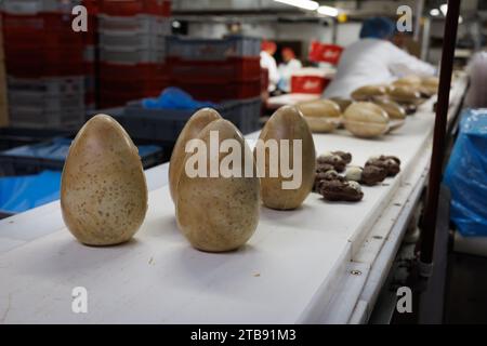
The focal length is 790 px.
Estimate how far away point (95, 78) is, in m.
3.989
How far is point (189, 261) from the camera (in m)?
1.616
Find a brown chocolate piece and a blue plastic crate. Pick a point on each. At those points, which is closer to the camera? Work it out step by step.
Brown chocolate piece: at (340, 191), depth ~ 182.8 cm
Blue plastic crate: at (180, 117), depth ~ 295.5 cm
Depths: 182.8 < 295.5
Answer: brown chocolate piece
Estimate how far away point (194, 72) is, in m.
3.732
